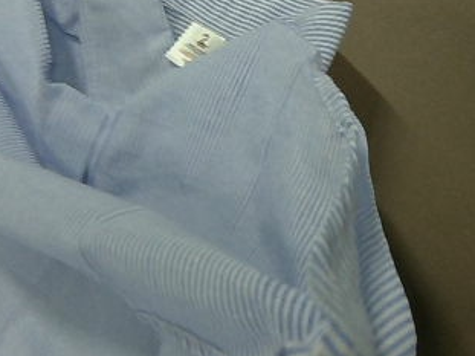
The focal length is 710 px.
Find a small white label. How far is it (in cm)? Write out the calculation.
Location: (197, 38)
Opposite edges: (176, 64), (210, 31)
Span in the image = √((210 - 176)² + (64 - 31)²) = 47 px
Real span ≈ 2.1 cm
Depth = focal length × real span / span in the image = 710 × 2.1 / 47 = 31.7 cm
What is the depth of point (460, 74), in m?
0.32
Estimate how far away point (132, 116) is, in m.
0.30
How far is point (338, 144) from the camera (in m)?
0.25
